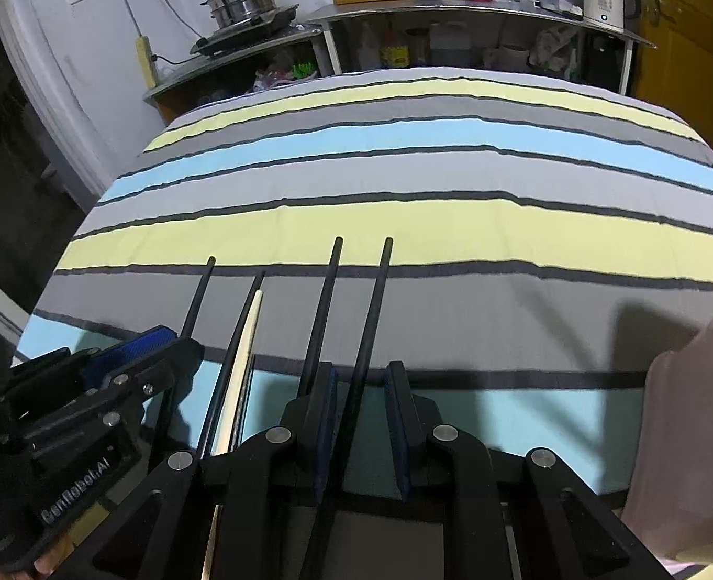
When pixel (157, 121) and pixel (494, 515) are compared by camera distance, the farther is pixel (157, 121).
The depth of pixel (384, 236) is 16.4 cm.
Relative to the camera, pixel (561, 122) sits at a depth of 20.6 cm.
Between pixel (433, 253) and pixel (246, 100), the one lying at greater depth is pixel (246, 100).
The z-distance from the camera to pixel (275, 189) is 21.0 cm.
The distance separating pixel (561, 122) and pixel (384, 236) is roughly 20.2 cm.
